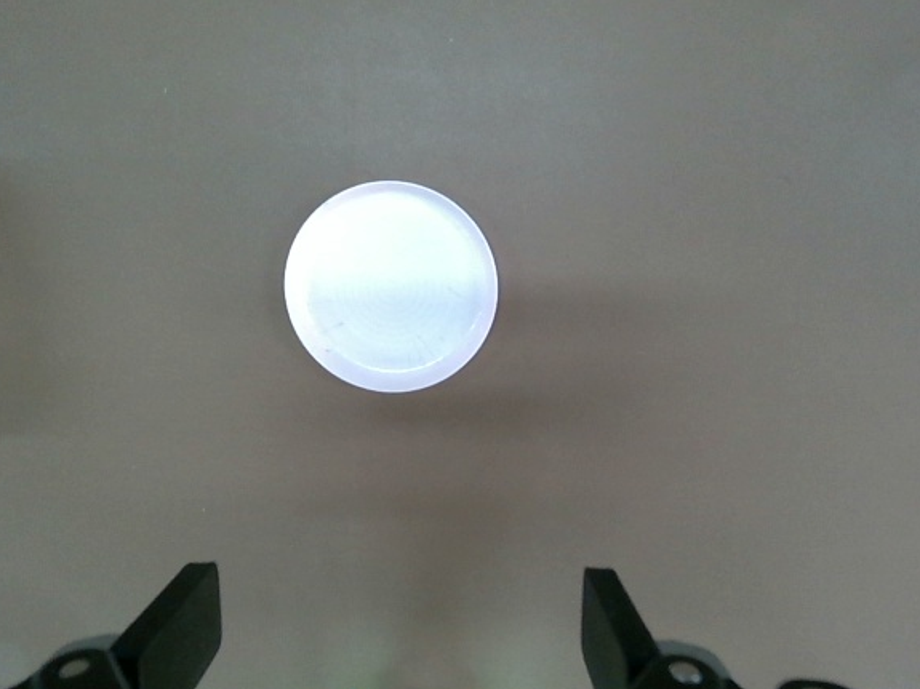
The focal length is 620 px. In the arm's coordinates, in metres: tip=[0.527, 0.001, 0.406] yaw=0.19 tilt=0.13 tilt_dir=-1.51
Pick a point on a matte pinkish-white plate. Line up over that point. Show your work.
Matte pinkish-white plate: pixel (391, 285)
Going straight down, the gripper lands at: (437, 314)
Offset right in the image ~ -0.041 m
Offset up in the image ~ 0.027 m
Image right, in the arm's axes = (cos(yaw), sin(yaw)) = (cos(0.19), sin(0.19)) = (0.982, 0.189)
Image up, in the arm's axes = (-sin(yaw), cos(yaw)) = (-0.189, 0.982)
Move = offset right * image right + offset up * image up = -0.041 * (0.982, 0.189) + 0.027 * (-0.189, 0.982) = (-0.045, 0.019) m
Goal = tip + move = (0.527, 0.001) + (-0.045, 0.019) = (0.482, 0.020) m
Distance to move = sqrt((-0.045)**2 + 0.019**2) = 0.049 m
Lined up before moving (within 0.02 m)? 0.049 >= 0.02, so no
